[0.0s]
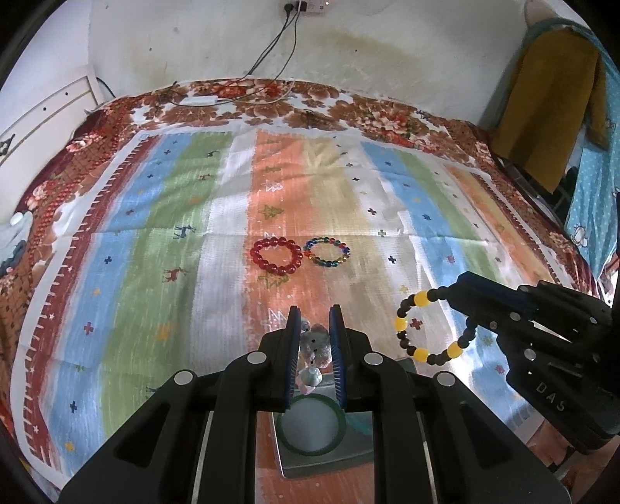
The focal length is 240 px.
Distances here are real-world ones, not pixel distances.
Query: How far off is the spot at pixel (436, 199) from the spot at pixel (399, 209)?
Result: 16.7 centimeters.
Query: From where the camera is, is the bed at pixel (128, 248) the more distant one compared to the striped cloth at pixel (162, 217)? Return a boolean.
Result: False
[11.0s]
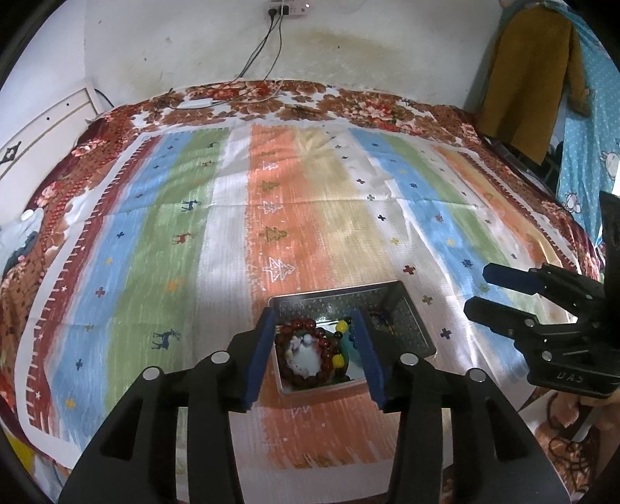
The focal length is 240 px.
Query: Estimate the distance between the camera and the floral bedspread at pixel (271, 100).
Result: 76.6 centimeters.
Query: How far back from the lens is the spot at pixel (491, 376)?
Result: 22.0 centimeters.
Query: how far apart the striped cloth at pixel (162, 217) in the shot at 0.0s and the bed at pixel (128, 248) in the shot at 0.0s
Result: 8.1 centimeters.
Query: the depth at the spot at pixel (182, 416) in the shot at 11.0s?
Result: 16.2 centimeters.
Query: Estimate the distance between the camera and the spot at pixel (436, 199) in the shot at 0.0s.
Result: 54.3 centimeters.
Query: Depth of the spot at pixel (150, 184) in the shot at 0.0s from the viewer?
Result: 38.7 centimeters.
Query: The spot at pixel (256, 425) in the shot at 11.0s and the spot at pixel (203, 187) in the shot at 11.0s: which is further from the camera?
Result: The spot at pixel (203, 187) in the shot at 11.0s.
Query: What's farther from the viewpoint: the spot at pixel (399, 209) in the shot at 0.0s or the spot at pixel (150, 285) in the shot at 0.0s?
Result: The spot at pixel (399, 209) in the shot at 0.0s.
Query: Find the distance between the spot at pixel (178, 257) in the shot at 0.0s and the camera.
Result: 30.0 centimeters.
